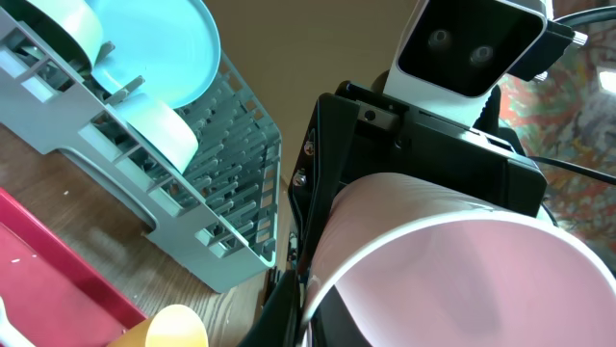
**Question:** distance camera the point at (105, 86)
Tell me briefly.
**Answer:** In camera coordinates, the point at (105, 86) has a depth of 43.1 cm.

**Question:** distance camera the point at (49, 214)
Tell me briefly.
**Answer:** In camera coordinates, the point at (49, 214) has a depth of 32.7 cm.

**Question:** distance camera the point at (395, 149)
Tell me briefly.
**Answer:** In camera coordinates, the point at (395, 149) has a depth of 15.9 cm.

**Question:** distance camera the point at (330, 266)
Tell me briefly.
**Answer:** In camera coordinates, the point at (330, 266) has a depth of 7.4 cm.

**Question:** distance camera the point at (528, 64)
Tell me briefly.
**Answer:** In camera coordinates, the point at (528, 64) has a depth of 13.0 cm.

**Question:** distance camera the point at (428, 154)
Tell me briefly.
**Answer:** In camera coordinates, the point at (428, 154) has a depth of 15.4 cm.

